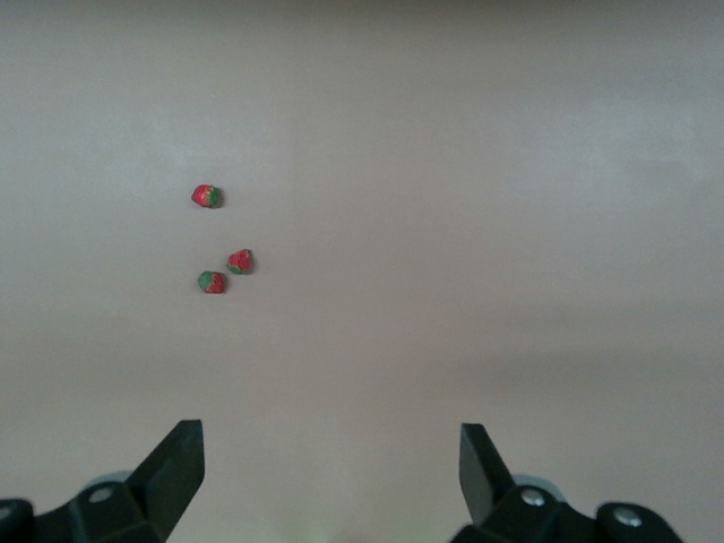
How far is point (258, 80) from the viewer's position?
0.597 metres

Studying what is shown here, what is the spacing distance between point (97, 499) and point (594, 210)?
2.176 ft

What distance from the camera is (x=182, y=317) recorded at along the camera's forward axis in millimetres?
650

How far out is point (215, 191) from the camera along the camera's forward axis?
60.8 cm

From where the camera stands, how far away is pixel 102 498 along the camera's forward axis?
10.2 centimetres

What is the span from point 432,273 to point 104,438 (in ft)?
1.876

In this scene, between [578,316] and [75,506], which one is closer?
[75,506]

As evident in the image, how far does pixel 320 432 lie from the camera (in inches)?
26.63

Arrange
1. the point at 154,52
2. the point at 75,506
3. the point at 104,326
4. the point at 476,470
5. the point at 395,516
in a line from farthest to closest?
the point at 395,516 > the point at 104,326 > the point at 154,52 > the point at 476,470 > the point at 75,506

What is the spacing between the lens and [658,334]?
646 mm

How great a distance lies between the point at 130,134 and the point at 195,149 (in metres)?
0.093

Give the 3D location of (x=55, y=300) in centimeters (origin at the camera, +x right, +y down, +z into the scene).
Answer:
(-46.1, 4.0, 64.8)

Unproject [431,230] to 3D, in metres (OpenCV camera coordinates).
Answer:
(0.095, -0.062, 0.627)

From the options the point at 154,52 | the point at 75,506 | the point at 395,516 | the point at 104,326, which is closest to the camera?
the point at 75,506

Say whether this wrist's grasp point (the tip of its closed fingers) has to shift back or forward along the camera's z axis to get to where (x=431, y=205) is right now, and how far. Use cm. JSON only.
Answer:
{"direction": "forward", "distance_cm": 45.7}

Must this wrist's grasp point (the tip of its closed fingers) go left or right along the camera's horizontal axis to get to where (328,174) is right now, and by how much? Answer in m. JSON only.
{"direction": "left", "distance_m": 0.040}

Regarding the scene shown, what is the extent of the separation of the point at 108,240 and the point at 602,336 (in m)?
0.742

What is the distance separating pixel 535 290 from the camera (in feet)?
2.093

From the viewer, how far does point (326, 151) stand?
24.05 inches

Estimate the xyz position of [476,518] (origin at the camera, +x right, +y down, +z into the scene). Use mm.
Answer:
(34, 75, 132)

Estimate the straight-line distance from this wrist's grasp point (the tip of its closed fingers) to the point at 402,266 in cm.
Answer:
48.0

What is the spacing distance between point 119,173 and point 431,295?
0.481 metres

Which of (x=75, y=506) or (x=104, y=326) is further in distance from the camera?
(x=104, y=326)

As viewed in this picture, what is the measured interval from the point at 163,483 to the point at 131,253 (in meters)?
0.597

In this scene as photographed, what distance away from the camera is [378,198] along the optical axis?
0.620 meters

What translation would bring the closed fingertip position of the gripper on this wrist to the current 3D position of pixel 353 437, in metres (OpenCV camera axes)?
(-0.007, 0.194, 0.513)
